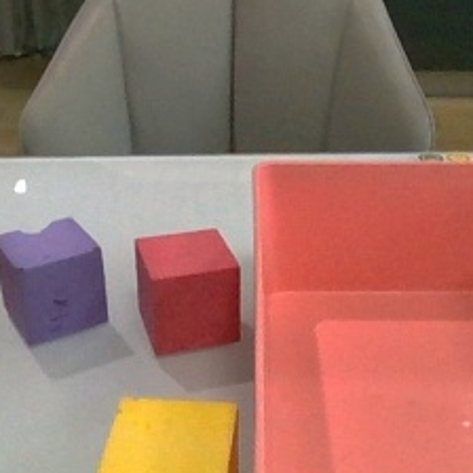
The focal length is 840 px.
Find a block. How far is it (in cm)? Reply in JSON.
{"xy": [169, 461], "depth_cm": 38.7}
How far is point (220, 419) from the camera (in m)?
0.410
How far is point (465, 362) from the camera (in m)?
0.554
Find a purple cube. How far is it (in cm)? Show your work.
Location: (51, 275)
Opposite edges: (41, 233), (67, 335)
Apparent size = √((67 − 41)² + (335 − 233)²) = 105 px
True size ≈ 7.3 cm
Distance from the camera = focal length × true size / apparent size = 840 × 7.3 / 105 = 58.4 cm
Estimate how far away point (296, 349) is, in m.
0.573
